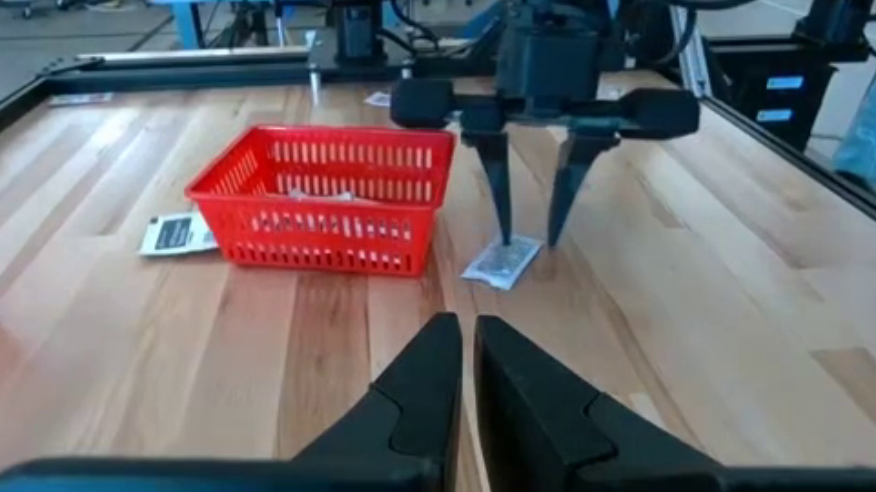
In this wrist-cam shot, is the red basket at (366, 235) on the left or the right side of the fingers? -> Left.
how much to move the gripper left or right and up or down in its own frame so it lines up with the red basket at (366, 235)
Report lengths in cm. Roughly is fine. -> 4 centimetres to the left and 6 centimetres down.
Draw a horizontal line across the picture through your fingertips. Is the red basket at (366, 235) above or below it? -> Above.
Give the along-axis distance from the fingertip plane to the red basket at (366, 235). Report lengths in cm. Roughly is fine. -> Approximately 23 centimetres.
